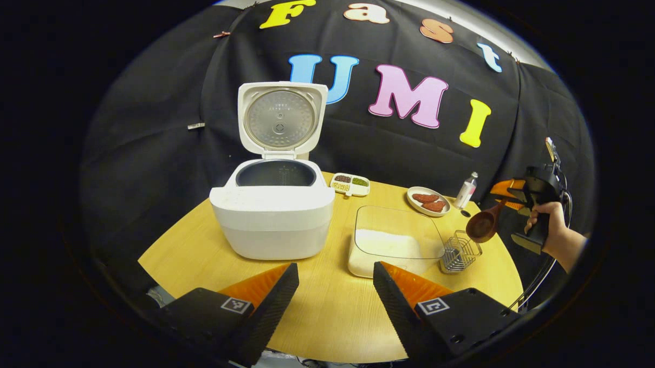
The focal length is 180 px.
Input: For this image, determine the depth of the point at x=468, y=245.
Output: 37.9 cm.
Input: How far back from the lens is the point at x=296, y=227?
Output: 27.1 cm.
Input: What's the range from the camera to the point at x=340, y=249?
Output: 39.5 cm.
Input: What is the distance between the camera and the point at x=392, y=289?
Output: 9.0 cm.
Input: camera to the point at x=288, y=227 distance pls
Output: 26.7 cm.
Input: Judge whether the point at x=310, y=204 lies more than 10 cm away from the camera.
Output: Yes.
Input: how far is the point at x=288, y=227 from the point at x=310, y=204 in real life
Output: 5.9 cm.
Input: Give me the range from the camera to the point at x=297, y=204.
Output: 25.9 cm.
